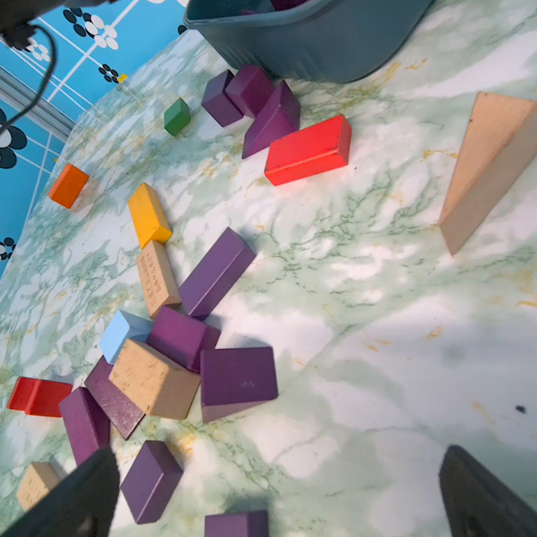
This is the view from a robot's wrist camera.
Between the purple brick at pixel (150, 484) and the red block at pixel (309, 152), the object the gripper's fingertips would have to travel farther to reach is the red block.
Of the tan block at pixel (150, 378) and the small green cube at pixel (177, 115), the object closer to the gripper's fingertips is the tan block.
